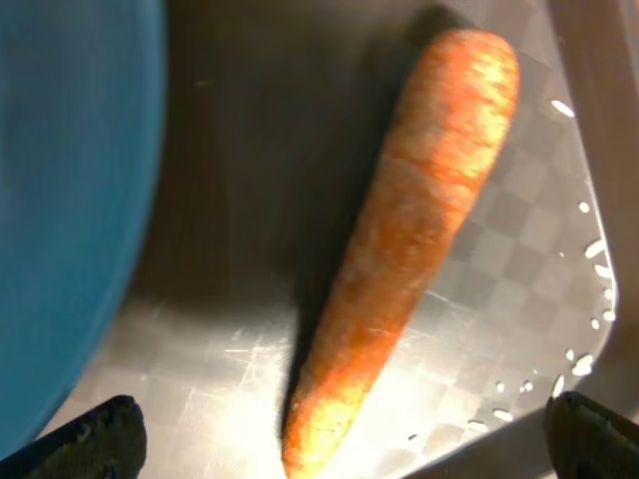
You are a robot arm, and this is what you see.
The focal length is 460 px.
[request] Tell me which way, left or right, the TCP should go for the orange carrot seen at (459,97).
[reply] Right
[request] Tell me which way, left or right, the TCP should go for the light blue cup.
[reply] Left
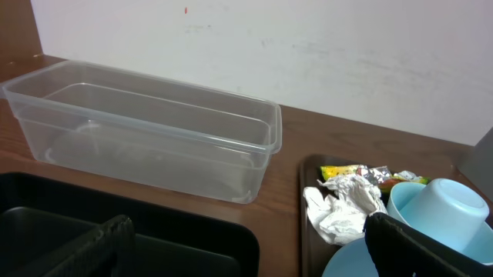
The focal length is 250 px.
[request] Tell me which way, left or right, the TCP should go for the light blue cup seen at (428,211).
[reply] Right
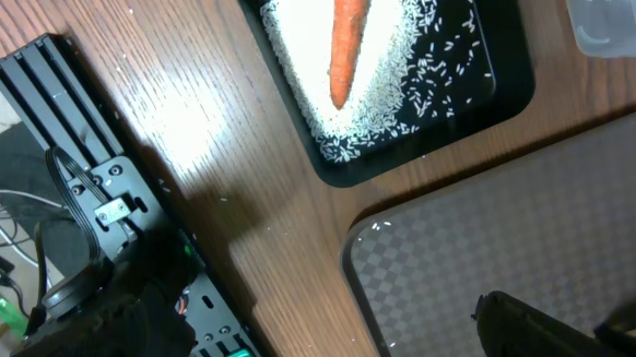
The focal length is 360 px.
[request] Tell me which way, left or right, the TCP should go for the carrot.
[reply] Right
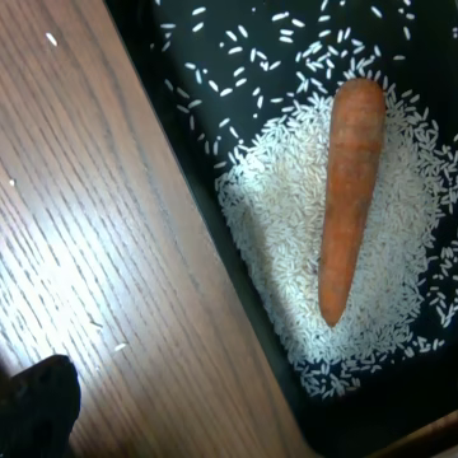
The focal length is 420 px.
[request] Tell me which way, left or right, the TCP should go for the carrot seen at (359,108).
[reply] Right
